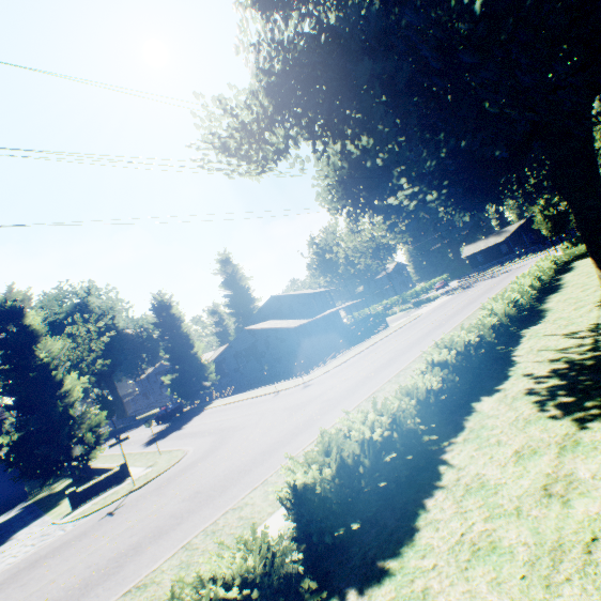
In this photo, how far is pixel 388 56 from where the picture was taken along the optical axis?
23.5ft

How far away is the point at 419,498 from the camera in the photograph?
6.79 metres

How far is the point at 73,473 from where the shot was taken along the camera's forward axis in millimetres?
25280

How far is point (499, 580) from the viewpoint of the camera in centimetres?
451

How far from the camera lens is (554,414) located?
784 cm

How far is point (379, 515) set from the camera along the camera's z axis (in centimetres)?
644

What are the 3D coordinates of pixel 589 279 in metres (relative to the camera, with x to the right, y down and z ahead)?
(16.79, -1.22, 20.58)

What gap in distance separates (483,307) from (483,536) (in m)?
14.3

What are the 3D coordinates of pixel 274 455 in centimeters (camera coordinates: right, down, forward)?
(-100, 575, 1280)

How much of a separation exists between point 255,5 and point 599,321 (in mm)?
15346

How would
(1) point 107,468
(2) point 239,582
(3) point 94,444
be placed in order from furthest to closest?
(3) point 94,444, (1) point 107,468, (2) point 239,582

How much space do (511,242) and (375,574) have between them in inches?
3218

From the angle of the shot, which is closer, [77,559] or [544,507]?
[544,507]

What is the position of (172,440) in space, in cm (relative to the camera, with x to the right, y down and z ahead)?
(-966, 1050, 2554)

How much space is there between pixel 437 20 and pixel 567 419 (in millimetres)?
8917

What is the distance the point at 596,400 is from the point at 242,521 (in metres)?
8.57

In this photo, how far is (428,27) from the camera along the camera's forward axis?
7.77m

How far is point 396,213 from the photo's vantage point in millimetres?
13764

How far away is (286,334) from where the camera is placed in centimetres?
4014

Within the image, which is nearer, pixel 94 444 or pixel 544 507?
pixel 544 507

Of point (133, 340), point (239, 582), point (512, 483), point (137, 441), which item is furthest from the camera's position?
point (133, 340)

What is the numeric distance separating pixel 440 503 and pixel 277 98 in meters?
13.2

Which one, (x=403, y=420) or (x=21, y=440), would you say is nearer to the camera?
(x=403, y=420)
